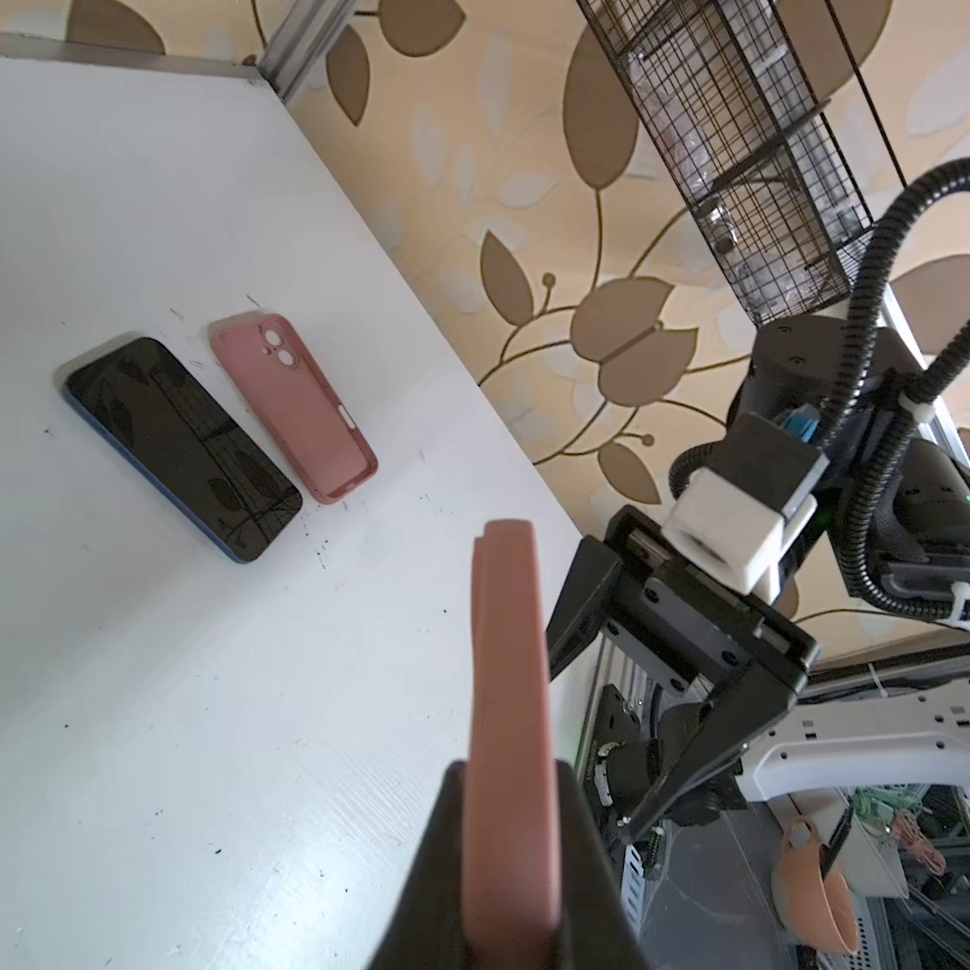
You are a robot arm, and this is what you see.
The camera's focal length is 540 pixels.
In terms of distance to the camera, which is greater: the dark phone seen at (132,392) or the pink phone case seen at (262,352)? the pink phone case
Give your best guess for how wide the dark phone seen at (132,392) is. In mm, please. approximately 67 millimeters
